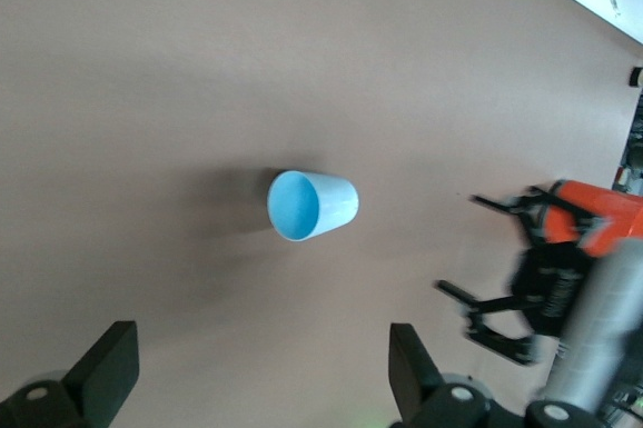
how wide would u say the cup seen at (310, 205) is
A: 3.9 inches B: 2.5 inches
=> B
